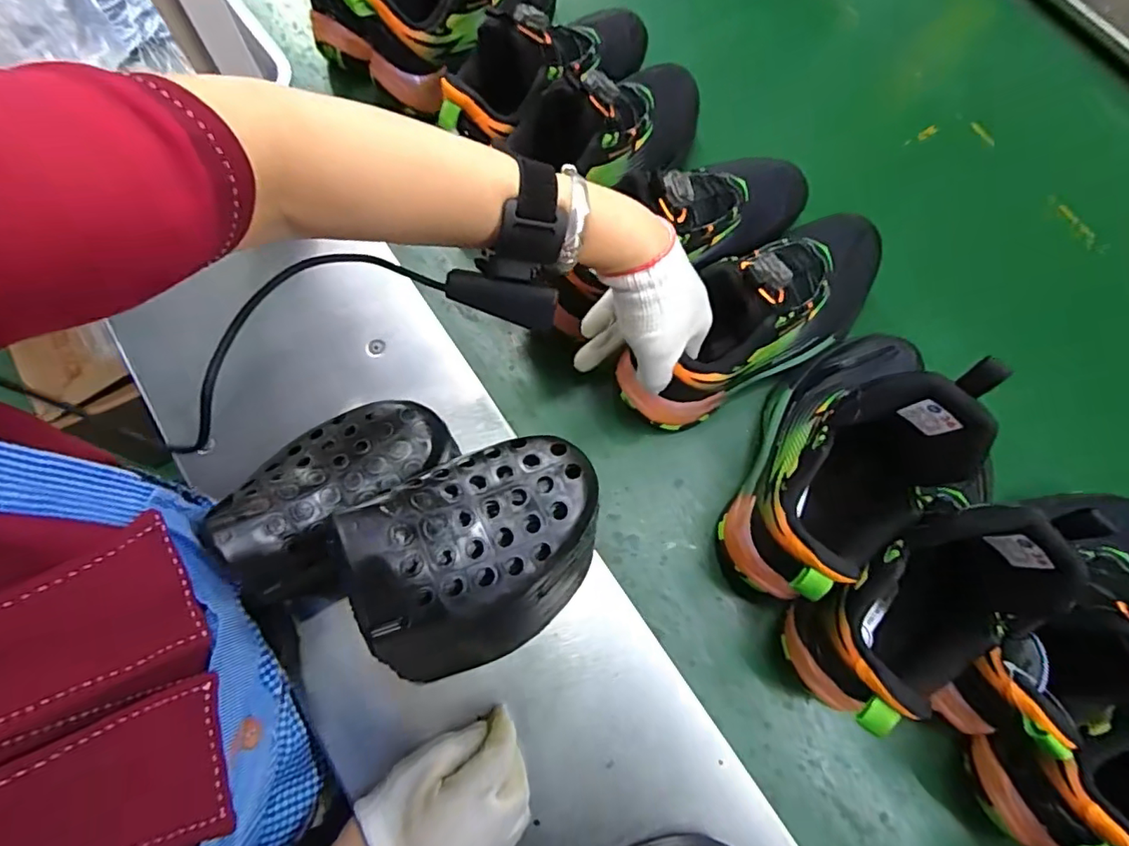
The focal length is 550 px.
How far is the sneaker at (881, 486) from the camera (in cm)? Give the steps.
Edge pixels: (734, 493), (985, 493)
Physical size across the view ≈ 18.4 cm
Apparent size = 985 - 734 = 251 px
Depth = focal length × physical size / apparent size = 550 × 18.4 / 251 = 40.3 cm
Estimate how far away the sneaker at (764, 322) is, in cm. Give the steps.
Edge pixels: (621, 393), (880, 239)
Physical size across the view ≈ 24.1 cm
Apparent size = √((880 - 621)² + (393 - 239)²) = 301 px
Depth = focal length × physical size / apparent size = 550 × 24.1 / 301 = 44.0 cm
